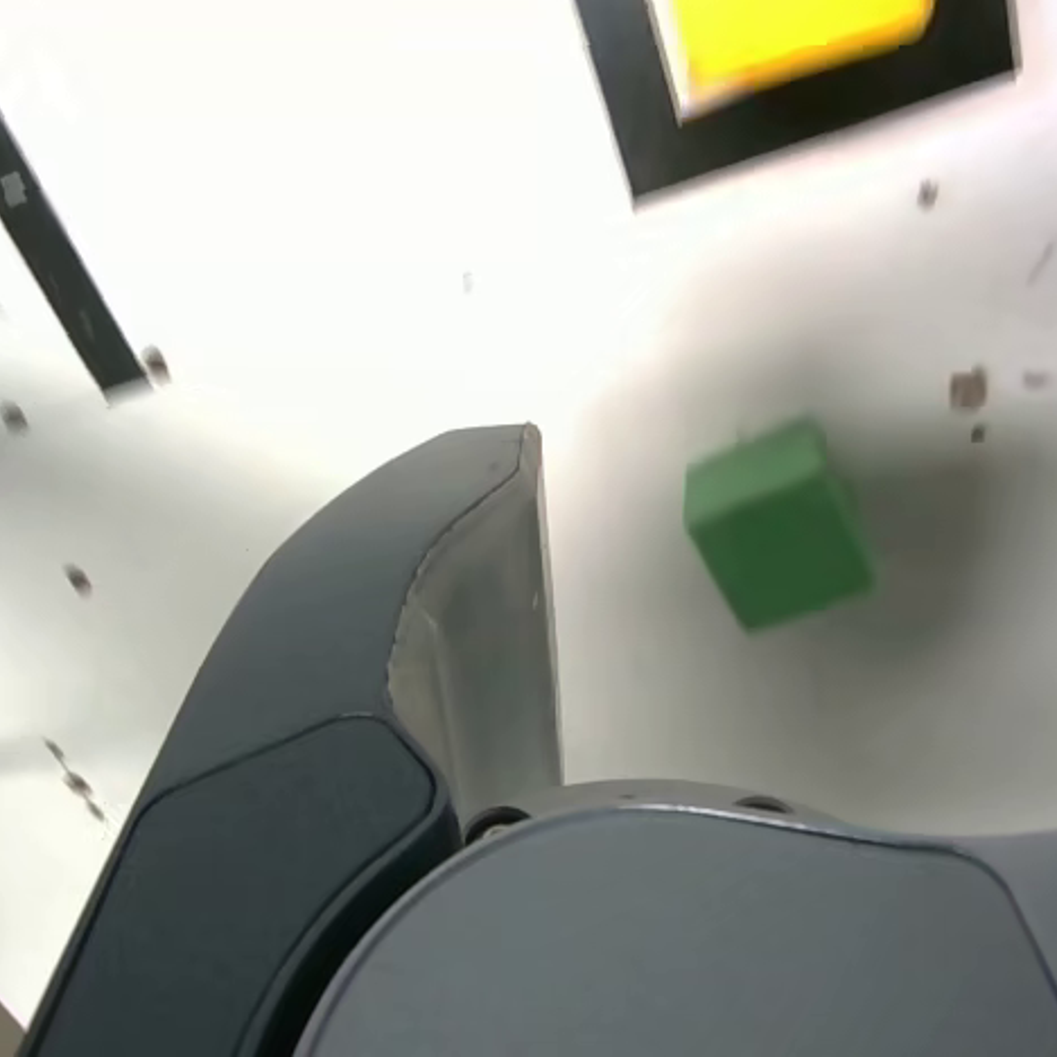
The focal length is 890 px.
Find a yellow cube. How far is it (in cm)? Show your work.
Location: (793, 23)
Edge pixels: (678, 32), (920, 32)
Apparent size = 920 − 678 = 242 px
Physical size ≈ 5.9 cm
Depth = focal length × physical size / apparent size = 890 × 5.9 / 242 = 21.7 cm
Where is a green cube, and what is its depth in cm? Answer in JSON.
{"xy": [780, 522], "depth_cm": 23.4}
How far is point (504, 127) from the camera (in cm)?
23.8
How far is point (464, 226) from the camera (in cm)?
25.2
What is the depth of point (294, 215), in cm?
25.9
